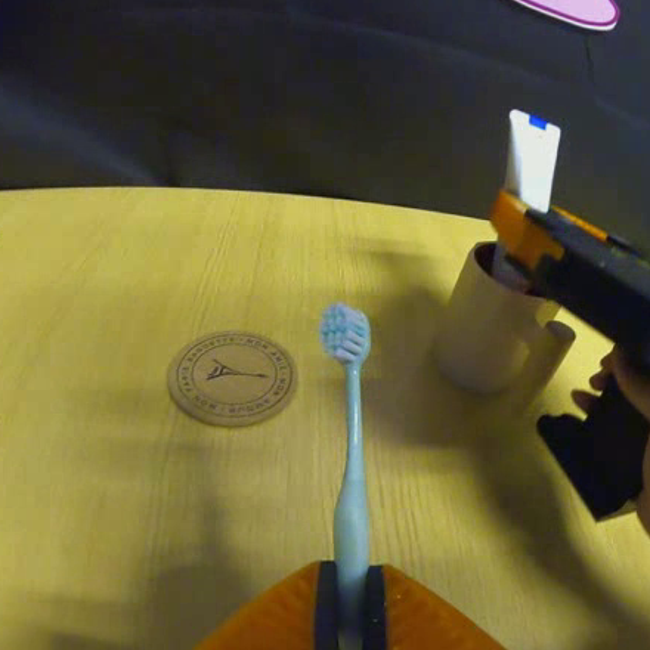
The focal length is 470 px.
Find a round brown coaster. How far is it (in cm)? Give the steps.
Position in the image: (234, 378)
Edge pixels: (169, 379), (294, 379)
Apparent size = 294 - 169 = 125 px
True size ≈ 8.6 cm
Depth = focal length * true size / apparent size = 470 * 8.6 / 125 = 32.3 cm
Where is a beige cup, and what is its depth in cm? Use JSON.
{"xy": [479, 333], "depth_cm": 31.8}
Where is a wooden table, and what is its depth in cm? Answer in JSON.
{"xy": [3, 488], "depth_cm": 20.7}
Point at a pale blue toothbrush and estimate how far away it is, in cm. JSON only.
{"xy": [350, 443], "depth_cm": 15.6}
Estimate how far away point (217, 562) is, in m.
0.21
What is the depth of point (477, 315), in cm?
31.2
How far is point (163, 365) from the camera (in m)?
0.31
